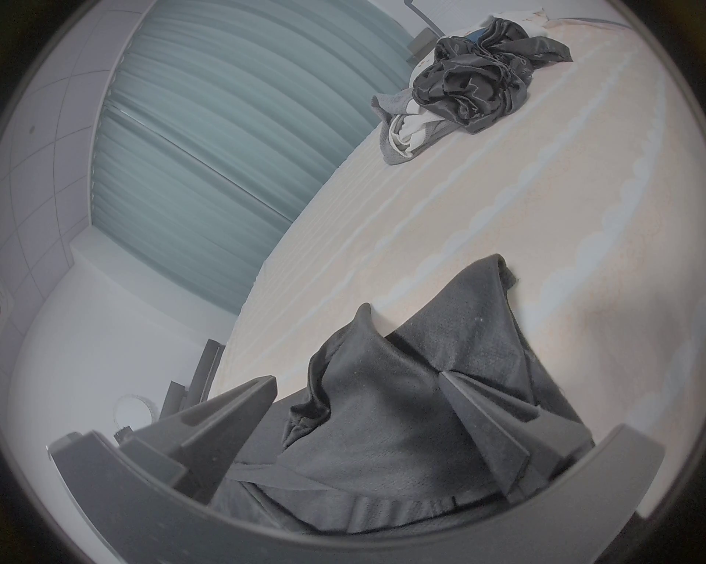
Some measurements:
Determine whether the spot at 454,434 or the spot at 235,153 is closer to the camera.
A. the spot at 454,434 B. the spot at 235,153
Answer: A.
Checking: how far is the spot at 463,252 from my camera right now?
A. 25.9 cm B. 12.5 cm
Answer: B.
Can you tell how far the spot at 384,201 is from the camera?
A. 11.0 cm B. 27.5 cm C. 17.4 cm
Answer: B.
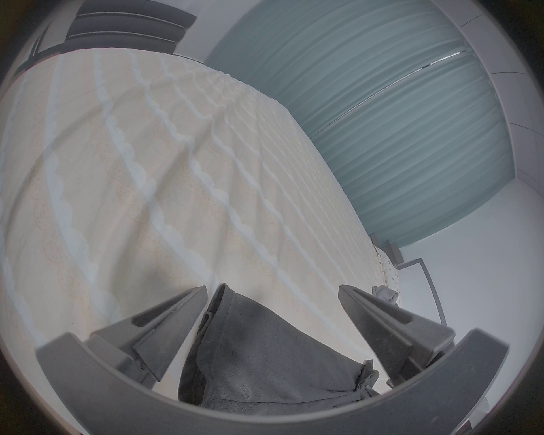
Determine whether the spot at 235,156 or the spot at 251,217 is closer to the camera.
A. the spot at 251,217 B. the spot at 235,156
Answer: A.
Checking: how far is the spot at 245,149 from my camera right now?
A. 55.0 cm B. 26.4 cm C. 114.7 cm D. 239.3 cm
Answer: B.
Can you tell how far the spot at 338,107 is from the camera?
A. 42.0 cm B. 26.2 cm C. 67.4 cm D. 108.0 cm
Answer: D.
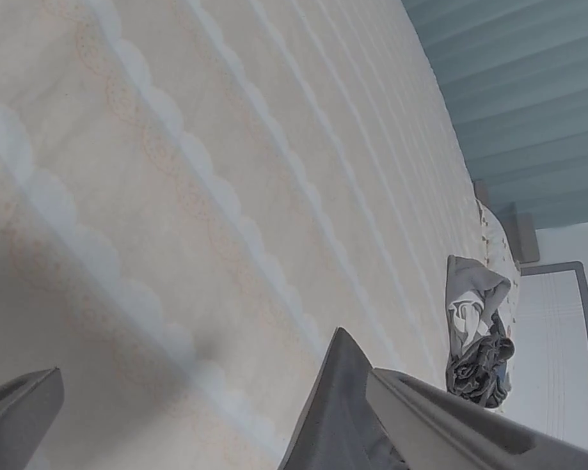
Determine whether the spot at 98,156 or the spot at 515,241 is closer to the camera.
A. the spot at 515,241 B. the spot at 98,156
Answer: B.
Checking: how far is the spot at 464,172 from my camera right now?
A. 121.1 cm B. 185.4 cm
Answer: A.
Can you tell how far the spot at 442,26 is from the camera?
A. 222.9 cm B. 126.0 cm
Answer: B.
